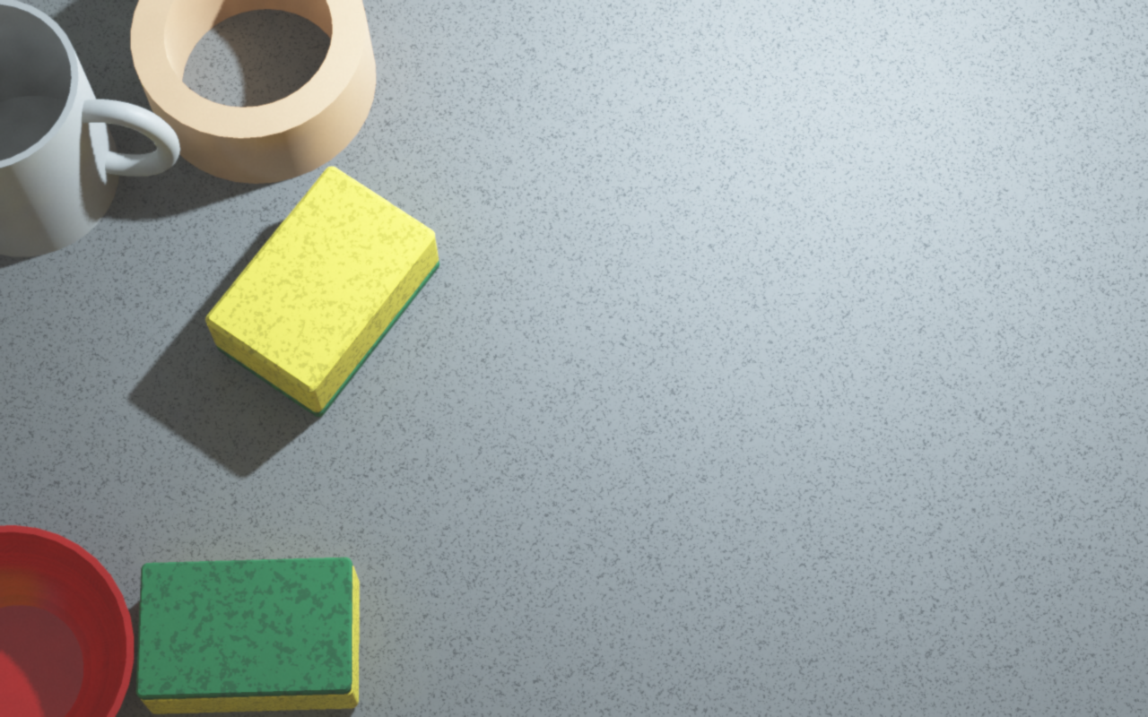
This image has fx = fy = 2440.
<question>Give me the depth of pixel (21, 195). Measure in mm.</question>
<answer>1054 mm.</answer>
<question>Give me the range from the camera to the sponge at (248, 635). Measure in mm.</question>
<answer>1012 mm.</answer>
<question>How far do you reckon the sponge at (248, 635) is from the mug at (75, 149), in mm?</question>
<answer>225 mm.</answer>
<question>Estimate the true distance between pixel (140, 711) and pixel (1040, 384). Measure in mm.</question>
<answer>417 mm.</answer>
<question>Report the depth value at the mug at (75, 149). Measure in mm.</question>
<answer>1056 mm.</answer>
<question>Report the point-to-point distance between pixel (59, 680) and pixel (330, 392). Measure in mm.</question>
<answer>169 mm.</answer>
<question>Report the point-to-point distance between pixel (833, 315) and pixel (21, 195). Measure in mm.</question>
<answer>361 mm.</answer>
